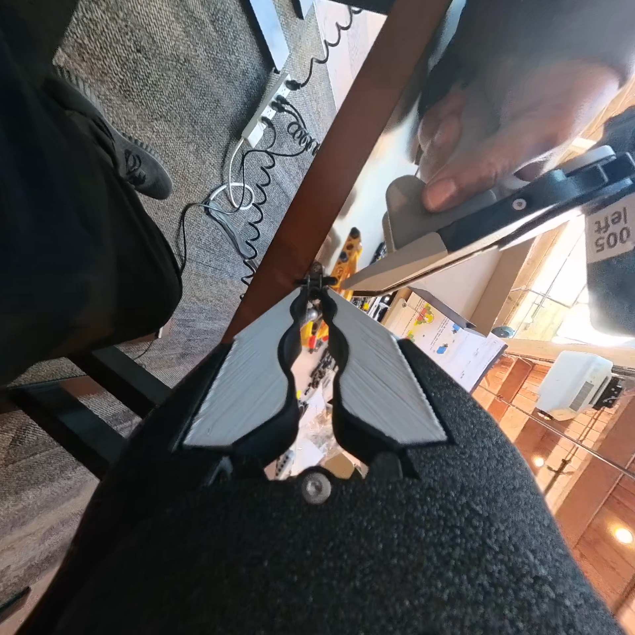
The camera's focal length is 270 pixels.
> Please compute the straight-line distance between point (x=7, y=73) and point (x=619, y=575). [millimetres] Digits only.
4135
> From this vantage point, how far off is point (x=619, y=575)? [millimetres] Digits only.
2261
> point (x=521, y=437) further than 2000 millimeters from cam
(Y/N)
Y
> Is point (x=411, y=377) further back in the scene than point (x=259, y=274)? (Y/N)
N
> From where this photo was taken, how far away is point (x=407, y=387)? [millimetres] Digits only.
79
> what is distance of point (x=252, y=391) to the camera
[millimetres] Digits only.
76
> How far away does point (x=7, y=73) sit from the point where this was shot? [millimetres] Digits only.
107
